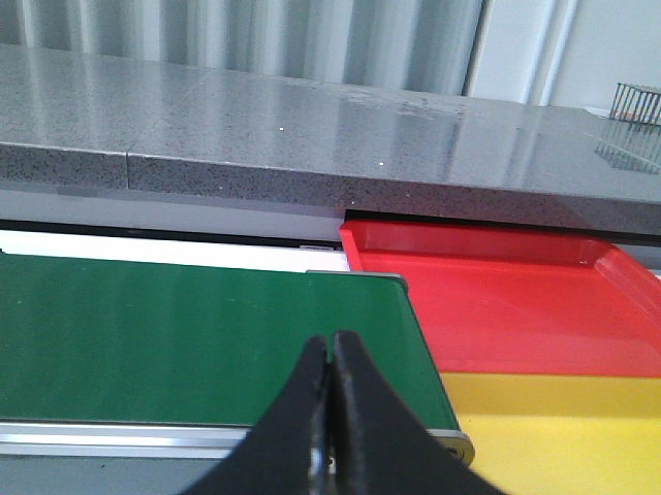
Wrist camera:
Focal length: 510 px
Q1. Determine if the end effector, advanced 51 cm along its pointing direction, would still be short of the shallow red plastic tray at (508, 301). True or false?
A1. False

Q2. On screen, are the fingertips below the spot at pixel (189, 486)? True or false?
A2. False

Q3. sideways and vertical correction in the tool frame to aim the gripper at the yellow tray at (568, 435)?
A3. 16.3 cm right, 18.4 cm down

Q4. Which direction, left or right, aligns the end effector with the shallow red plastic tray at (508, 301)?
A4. Right

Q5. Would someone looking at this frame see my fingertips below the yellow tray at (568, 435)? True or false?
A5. False

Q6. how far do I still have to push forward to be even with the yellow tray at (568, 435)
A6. 18.8 cm

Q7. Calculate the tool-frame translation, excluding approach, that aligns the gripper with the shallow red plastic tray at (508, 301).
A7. 17.5 cm right, 17.0 cm down

